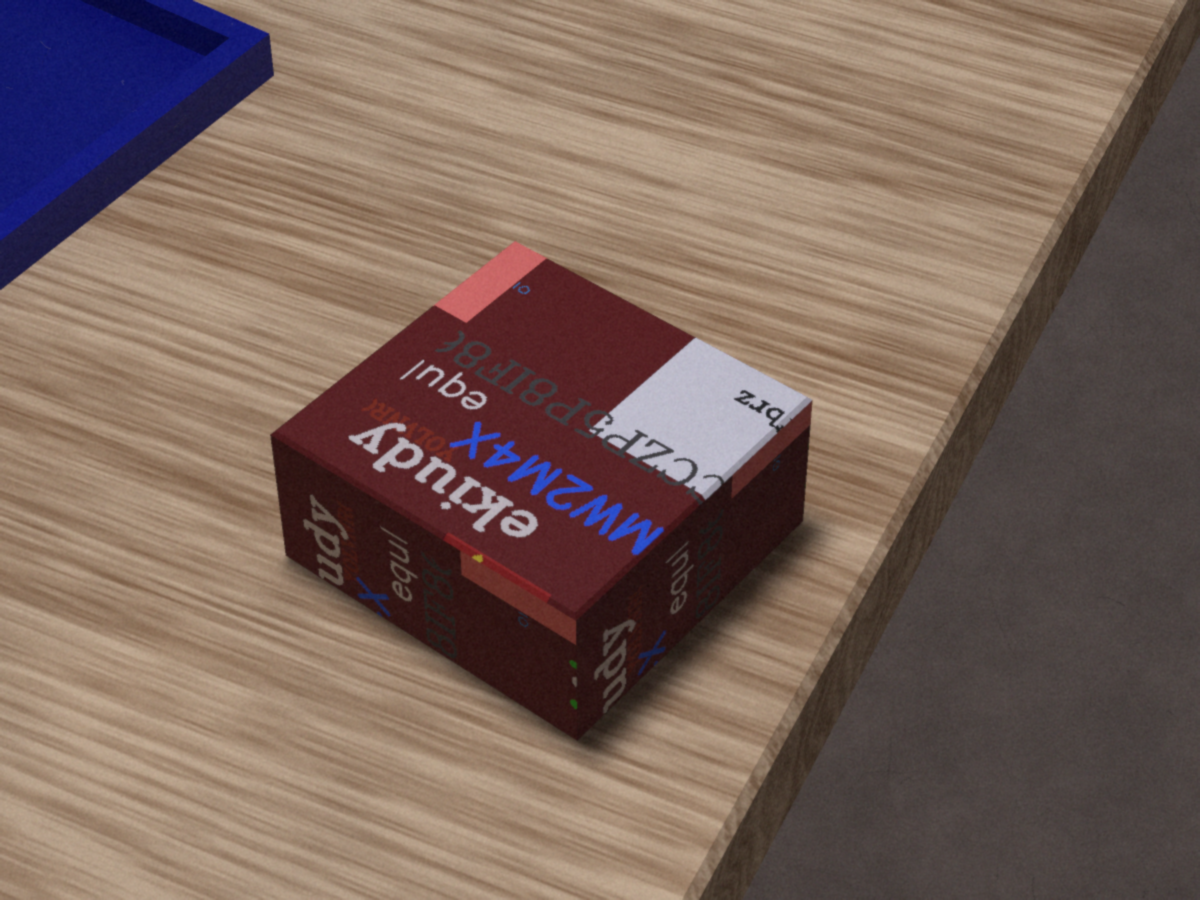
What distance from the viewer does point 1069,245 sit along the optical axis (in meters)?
0.56

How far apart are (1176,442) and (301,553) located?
1.18 metres

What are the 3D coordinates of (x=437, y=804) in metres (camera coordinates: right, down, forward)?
(-0.027, 0.059, 0.438)

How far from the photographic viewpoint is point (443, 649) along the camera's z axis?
459 mm

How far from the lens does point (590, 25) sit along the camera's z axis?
0.59 m

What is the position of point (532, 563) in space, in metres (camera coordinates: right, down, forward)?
(-0.011, 0.019, 0.432)

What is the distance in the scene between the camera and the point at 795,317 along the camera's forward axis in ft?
1.72

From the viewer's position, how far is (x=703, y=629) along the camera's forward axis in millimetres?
465

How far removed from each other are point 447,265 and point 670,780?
0.456ft

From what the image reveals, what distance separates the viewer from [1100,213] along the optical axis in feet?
1.91

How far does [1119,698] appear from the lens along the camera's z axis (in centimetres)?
143.9

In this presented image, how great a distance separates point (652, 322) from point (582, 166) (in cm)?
9.2

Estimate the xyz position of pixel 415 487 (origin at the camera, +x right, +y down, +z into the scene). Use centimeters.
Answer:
(-3.1, 0.6, 44.5)

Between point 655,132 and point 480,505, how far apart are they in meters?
0.15

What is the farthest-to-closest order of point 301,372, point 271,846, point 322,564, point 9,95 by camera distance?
point 9,95 → point 301,372 → point 322,564 → point 271,846

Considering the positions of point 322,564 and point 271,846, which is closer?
point 271,846

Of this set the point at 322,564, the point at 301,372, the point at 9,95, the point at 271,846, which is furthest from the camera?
the point at 9,95

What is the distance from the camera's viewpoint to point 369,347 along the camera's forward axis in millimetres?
517

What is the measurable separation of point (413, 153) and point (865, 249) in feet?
0.33

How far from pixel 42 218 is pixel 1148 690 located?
3.342ft

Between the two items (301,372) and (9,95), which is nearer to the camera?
(301,372)

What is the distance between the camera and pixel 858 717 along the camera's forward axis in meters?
1.43

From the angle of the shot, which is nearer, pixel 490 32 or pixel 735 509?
pixel 735 509
